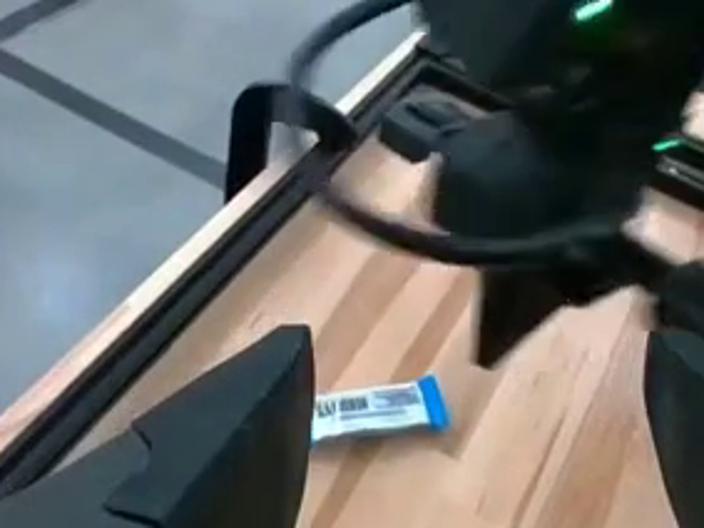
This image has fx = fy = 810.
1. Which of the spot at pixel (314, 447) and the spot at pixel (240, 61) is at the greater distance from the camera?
The spot at pixel (240, 61)
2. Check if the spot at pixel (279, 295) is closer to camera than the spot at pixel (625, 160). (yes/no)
No
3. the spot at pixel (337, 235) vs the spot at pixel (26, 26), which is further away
The spot at pixel (26, 26)
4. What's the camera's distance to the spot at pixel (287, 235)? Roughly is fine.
About 58 centimetres
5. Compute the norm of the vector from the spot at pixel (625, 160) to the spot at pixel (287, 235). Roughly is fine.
About 32 centimetres
